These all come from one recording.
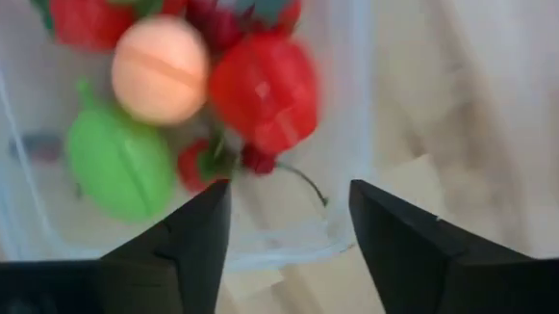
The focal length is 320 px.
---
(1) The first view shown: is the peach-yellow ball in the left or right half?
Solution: left
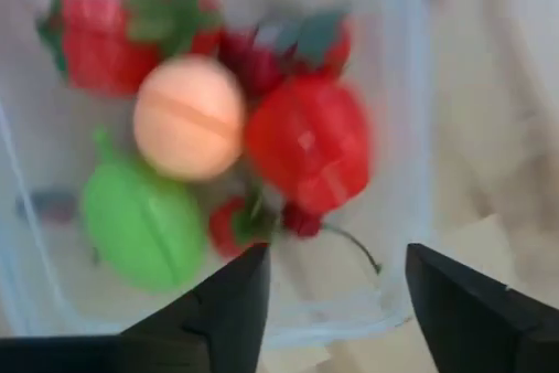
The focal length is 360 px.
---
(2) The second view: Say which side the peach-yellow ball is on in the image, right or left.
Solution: left
